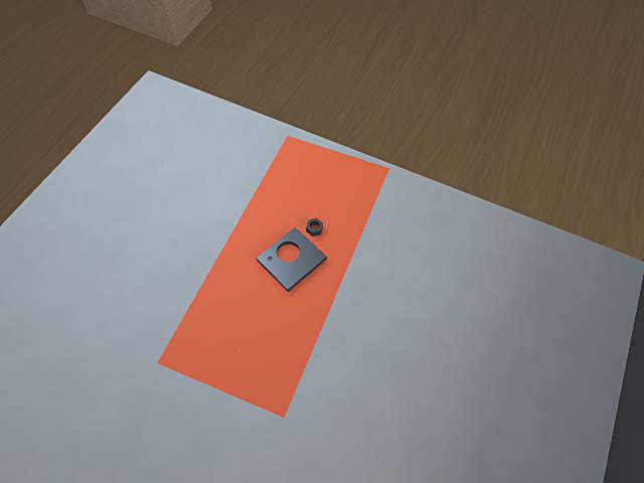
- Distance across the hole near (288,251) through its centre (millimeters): 38 millimeters
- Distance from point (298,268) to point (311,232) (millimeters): 67 millimeters
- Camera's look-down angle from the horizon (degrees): 61°
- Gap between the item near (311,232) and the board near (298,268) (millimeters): 11 millimeters
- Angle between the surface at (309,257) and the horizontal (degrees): 0°
